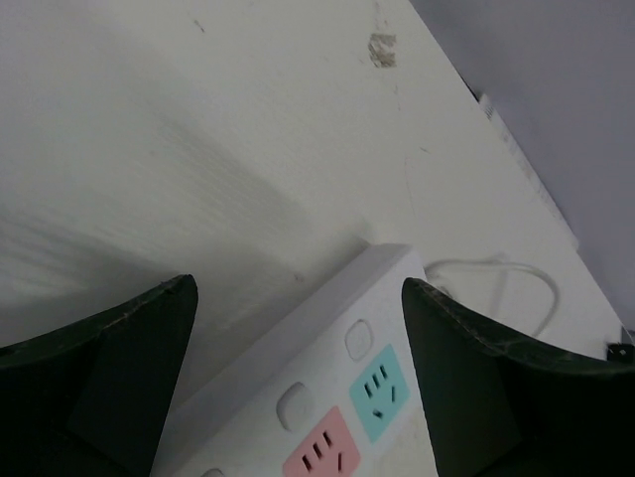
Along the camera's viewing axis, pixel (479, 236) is 318mm out.
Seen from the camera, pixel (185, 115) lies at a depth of 153mm.
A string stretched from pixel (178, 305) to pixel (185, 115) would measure 74mm.
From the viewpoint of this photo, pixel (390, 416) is 184mm away.
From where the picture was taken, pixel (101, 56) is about 133mm away.
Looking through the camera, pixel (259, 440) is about 137mm away.
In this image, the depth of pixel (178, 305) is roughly 136mm.
